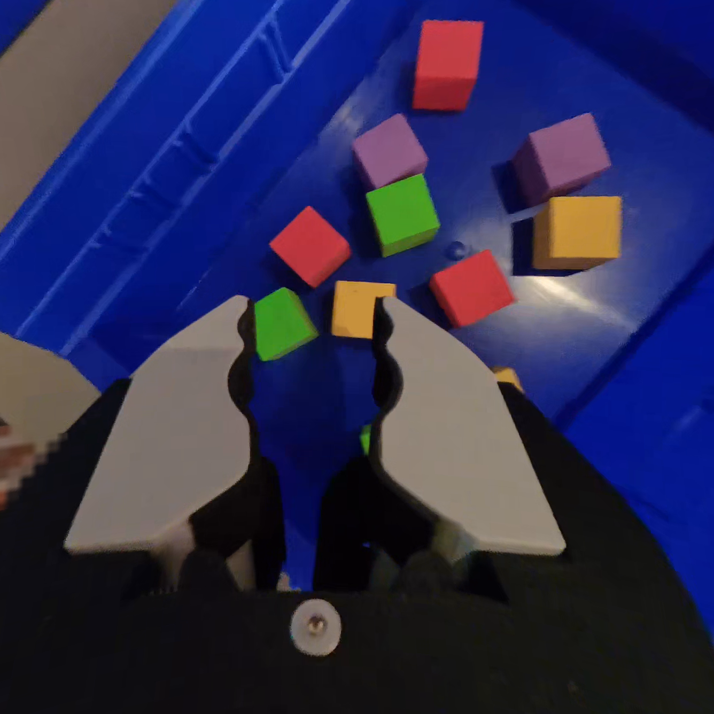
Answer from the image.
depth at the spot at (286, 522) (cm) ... 18.0
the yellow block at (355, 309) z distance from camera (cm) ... 18.9
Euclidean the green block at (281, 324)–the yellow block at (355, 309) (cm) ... 3.4
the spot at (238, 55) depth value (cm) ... 13.8
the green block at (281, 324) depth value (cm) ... 19.1
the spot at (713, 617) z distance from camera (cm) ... 11.7
